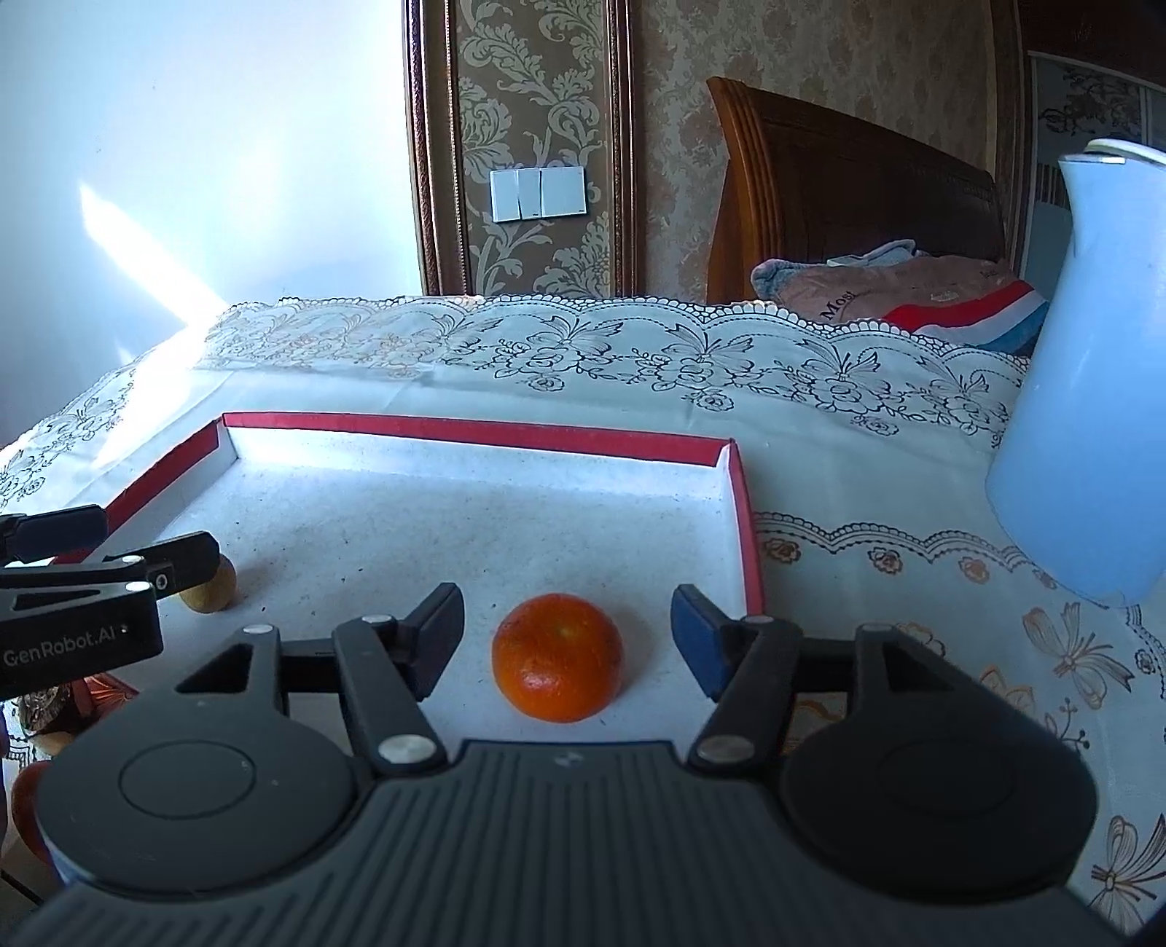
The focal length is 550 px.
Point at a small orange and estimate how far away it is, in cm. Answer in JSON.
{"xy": [556, 655], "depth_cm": 15.6}
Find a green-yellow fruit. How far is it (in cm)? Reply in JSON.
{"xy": [212, 596], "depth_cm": 19.9}
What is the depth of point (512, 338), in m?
0.482
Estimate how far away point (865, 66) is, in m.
1.094
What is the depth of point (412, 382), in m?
0.409
